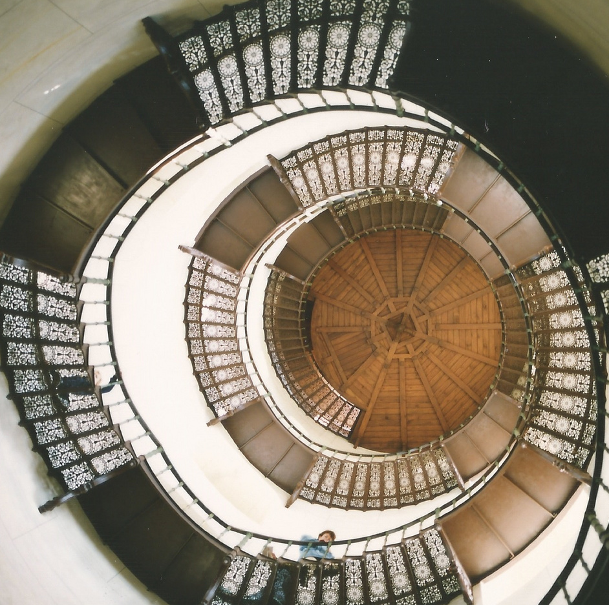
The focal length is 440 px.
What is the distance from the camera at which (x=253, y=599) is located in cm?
574

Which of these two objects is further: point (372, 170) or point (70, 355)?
point (372, 170)

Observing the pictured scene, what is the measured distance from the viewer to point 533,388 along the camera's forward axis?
19.4ft

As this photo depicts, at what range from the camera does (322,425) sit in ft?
30.5

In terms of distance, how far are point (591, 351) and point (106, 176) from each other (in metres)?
4.67

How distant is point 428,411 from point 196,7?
8.85 metres

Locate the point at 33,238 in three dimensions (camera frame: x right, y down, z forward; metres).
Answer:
(-2.62, -0.62, 4.31)

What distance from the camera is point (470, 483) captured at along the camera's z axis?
7001 mm

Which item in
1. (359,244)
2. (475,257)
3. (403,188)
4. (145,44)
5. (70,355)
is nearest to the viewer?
(145,44)

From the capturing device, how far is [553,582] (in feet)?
14.6

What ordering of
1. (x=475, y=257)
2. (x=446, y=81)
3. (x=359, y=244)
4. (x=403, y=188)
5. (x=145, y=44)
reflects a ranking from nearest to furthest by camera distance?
(x=446, y=81), (x=145, y=44), (x=403, y=188), (x=475, y=257), (x=359, y=244)

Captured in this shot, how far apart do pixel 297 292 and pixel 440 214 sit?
128 inches

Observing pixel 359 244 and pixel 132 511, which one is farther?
pixel 359 244

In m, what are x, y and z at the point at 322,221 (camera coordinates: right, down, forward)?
(0.36, -1.53, 8.33)

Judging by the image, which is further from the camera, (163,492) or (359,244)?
(359,244)

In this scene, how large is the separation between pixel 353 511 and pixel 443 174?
5781mm

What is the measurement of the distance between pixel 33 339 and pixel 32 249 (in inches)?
41.9

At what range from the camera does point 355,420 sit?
32.5 ft

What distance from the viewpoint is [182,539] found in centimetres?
580

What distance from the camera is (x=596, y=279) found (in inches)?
131

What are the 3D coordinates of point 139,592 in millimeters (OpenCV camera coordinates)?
(-2120, 3751, 5614)

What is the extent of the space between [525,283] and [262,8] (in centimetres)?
445

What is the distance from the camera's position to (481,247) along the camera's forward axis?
7.45 meters
